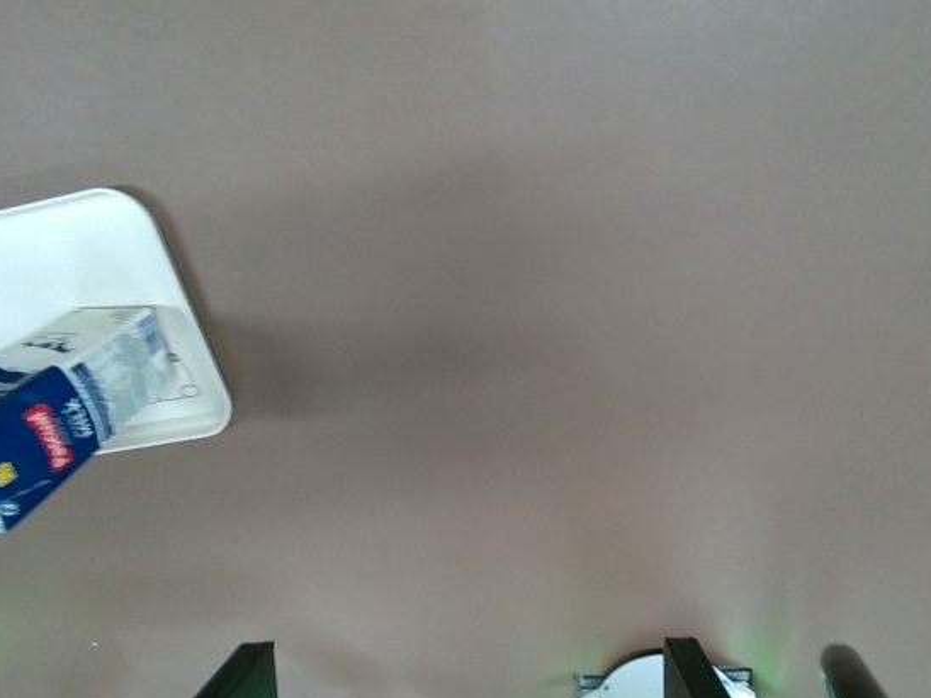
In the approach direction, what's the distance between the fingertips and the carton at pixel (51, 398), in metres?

Approximately 0.281 m

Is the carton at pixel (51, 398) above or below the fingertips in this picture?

Above

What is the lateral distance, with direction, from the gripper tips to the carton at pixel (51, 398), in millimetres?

Left 296 mm

